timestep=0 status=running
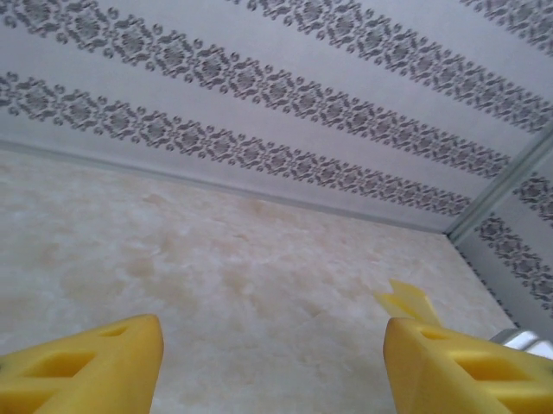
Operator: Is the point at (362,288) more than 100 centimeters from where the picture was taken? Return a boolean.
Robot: False
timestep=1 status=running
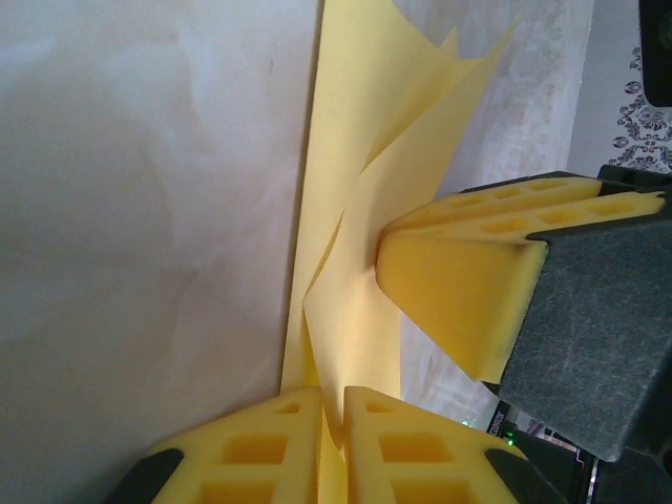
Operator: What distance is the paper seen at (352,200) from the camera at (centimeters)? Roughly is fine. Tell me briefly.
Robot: Around 10 centimeters.
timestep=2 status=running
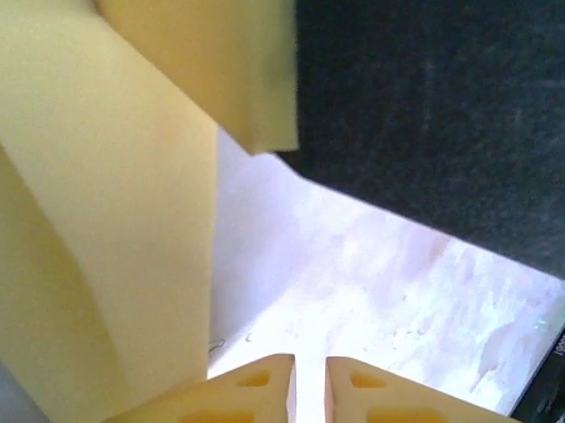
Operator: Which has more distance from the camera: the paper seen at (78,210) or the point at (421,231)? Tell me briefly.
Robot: The point at (421,231) is further away.
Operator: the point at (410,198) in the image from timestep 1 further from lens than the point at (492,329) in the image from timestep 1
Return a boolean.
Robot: True
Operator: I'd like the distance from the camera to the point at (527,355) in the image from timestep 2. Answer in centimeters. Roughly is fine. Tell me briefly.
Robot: The depth is 28 centimeters.
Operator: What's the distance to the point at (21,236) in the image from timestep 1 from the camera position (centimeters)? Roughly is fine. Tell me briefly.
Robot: Maybe 5 centimeters.
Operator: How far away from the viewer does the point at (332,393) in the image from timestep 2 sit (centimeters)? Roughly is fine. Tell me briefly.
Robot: About 8 centimeters.
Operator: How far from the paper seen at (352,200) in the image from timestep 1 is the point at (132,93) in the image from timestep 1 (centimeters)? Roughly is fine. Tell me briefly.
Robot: Close to 6 centimeters.
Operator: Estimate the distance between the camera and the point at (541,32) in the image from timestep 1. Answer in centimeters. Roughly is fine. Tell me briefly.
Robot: That's 23 centimeters.
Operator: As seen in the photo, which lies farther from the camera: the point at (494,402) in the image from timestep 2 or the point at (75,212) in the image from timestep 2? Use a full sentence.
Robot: The point at (494,402) in the image from timestep 2 is deeper.
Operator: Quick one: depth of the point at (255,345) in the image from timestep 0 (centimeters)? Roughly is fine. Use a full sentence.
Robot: The camera is 44 centimeters from the point at (255,345) in the image from timestep 0.
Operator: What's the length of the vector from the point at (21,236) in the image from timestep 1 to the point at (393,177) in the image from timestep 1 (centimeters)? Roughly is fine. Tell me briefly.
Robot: approx 9 centimeters
